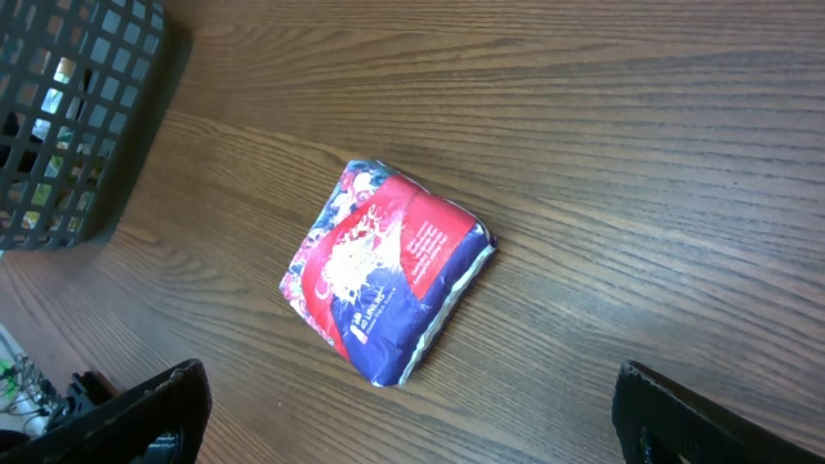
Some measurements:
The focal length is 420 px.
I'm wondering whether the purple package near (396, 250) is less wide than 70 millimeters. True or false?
false

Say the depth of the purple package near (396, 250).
That's 284 millimeters.

